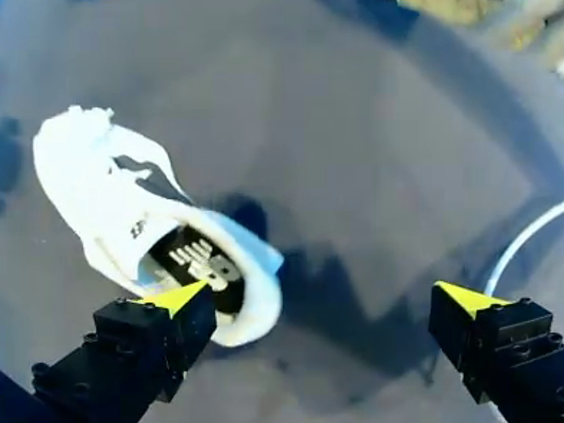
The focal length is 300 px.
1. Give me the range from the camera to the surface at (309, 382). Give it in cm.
28.1
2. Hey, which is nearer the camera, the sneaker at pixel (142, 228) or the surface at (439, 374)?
sneaker at pixel (142, 228)
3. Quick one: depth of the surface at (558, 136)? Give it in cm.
33.1
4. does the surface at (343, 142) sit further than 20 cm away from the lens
yes
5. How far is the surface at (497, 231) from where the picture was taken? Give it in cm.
30.8
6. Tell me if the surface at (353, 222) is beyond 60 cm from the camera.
no
